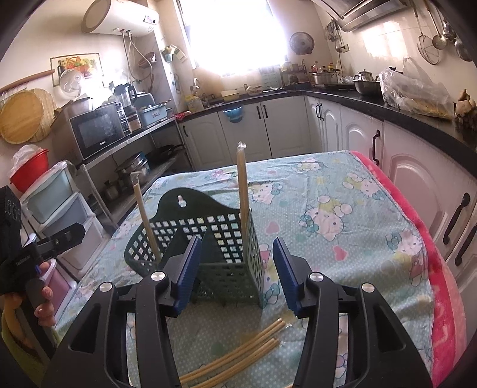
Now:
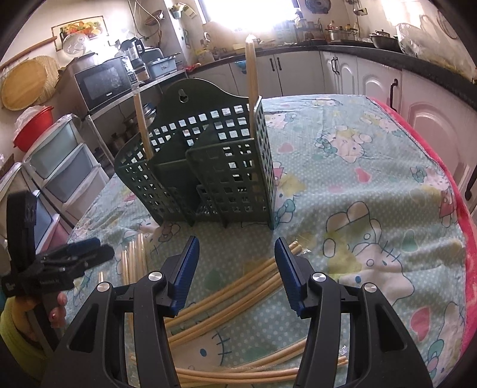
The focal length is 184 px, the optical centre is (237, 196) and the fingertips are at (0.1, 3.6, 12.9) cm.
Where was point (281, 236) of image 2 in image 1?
[269, 315]
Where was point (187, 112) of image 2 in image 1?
[186, 214]
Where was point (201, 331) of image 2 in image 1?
[212, 384]
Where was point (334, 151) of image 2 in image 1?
[315, 229]
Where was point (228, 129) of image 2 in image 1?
[223, 231]
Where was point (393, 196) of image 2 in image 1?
[363, 273]
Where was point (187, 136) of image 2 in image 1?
[186, 233]
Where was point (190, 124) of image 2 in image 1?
[189, 224]
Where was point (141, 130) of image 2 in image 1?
[144, 221]
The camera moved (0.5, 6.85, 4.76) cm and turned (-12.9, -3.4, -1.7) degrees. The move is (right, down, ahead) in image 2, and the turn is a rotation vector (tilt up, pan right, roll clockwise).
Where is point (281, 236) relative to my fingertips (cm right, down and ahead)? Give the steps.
In image 1: (269, 315)
Lens distortion: too large to triangulate
Depth by eye ≈ 18.6 cm
Right of the camera ≈ 4.7 cm
Down from the camera ≈ 4.2 cm
Offset = (right, down, depth) − fingertips = (4.7, 4.2, 18.6) − (0.1, 3.6, 12.9) = (4.6, 0.6, 5.7) cm
Between the fingers? no
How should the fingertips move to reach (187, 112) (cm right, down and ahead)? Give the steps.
In image 1: (186, 214)
Lens distortion: too large to triangulate
Depth by eye ≈ 19.7 cm
Right of the camera ≈ -5.9 cm
Down from the camera ≈ -10.0 cm
Offset = (right, down, depth) − fingertips = (-5.9, -10.0, 19.7) − (0.1, 3.6, 12.9) = (-6.0, -13.6, 6.8) cm
Between the fingers? no
